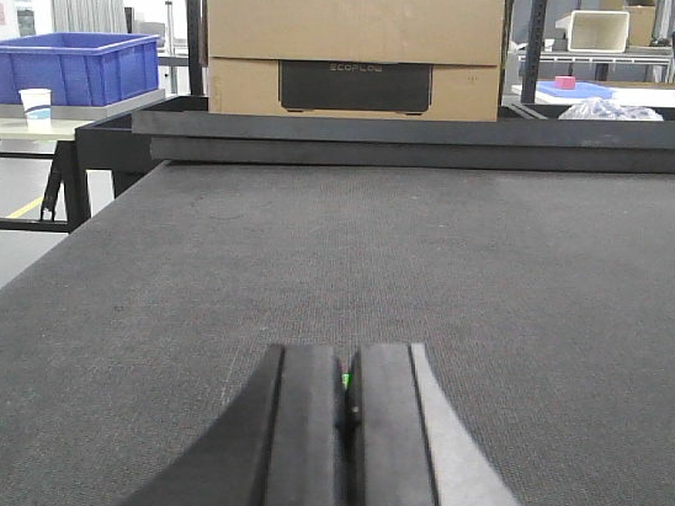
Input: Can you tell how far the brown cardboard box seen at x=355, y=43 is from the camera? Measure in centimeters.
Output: Approximately 92.8 cm.
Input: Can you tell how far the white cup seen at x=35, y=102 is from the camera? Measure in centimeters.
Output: Approximately 141.7 cm.
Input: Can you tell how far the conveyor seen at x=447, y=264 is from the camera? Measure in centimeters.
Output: Approximately 60.9 cm.
